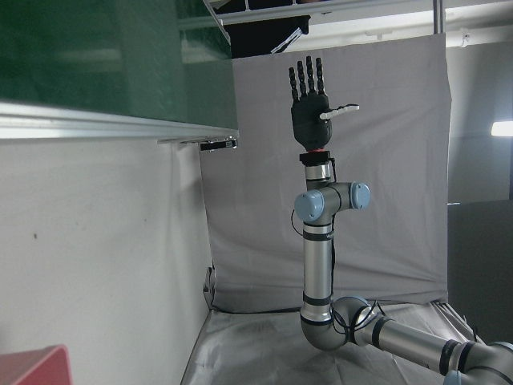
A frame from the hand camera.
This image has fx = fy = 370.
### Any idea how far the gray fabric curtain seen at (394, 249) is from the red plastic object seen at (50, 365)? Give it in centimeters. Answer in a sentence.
The distance from the gray fabric curtain seen at (394, 249) to the red plastic object seen at (50, 365) is 130.9 cm.

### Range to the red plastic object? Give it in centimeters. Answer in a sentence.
The distance between the lens and the red plastic object is 36.1 cm.

